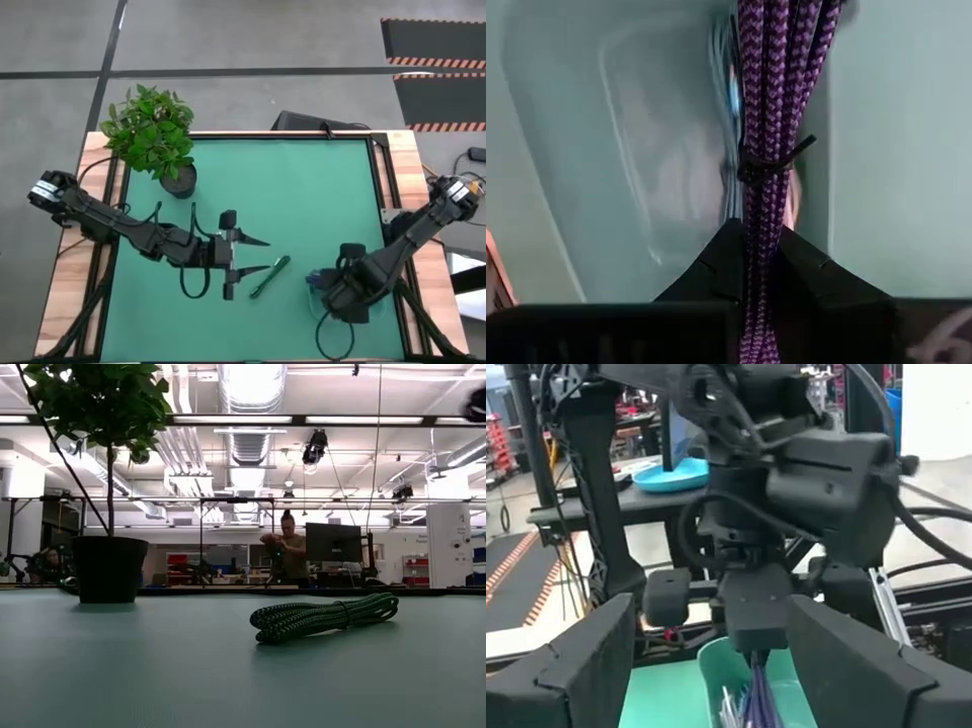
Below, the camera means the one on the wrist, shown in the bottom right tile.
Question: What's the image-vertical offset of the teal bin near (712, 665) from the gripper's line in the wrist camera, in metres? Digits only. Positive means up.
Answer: -0.274

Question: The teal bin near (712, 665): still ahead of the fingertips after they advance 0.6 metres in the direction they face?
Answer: no

